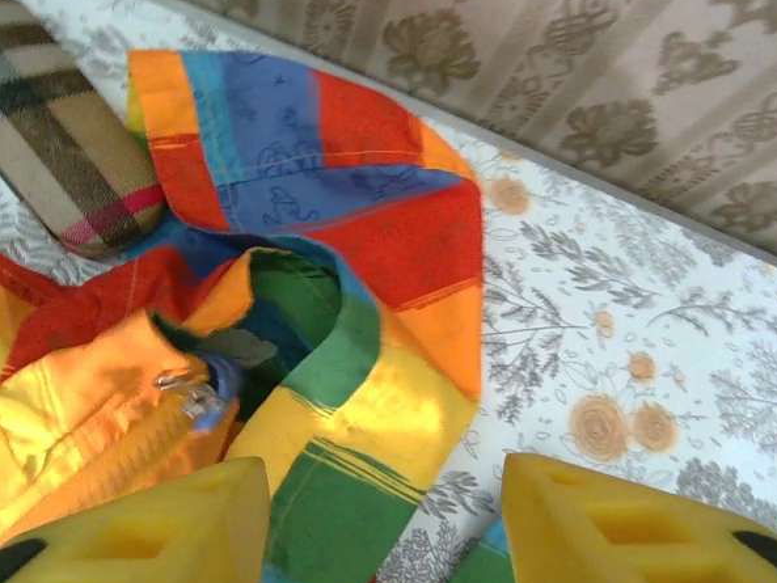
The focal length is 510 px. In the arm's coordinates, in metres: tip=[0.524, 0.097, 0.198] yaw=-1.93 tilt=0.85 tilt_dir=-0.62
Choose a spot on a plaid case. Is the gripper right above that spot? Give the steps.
Plaid case: pixel (49, 114)
Where the gripper would land: (294, 484)
Gap right in the picture ≈ -0.126 m
Gap up in the picture ≈ 0.166 m
Picture right, in the arm's axes = (cos(yaw), sin(yaw)) = (cos(-1.93), sin(-1.93)) = (-0.352, -0.936)
Picture up, in the arm's axes = (-sin(yaw), cos(yaw)) = (0.936, -0.352)
Move = gap right · picture right + gap up · picture up = -0.126 · (-0.352, -0.936) + 0.166 · (0.936, -0.352) = (0.200, 0.060) m
Goal = tip + move = (0.524, 0.097) + (0.200, 0.060) = (0.724, 0.157) m
Length of the move = √(0.200² + 0.060²) = 0.209 m
Lined up (within 0.02 m)? 0.209 ≥ 0.02, so no
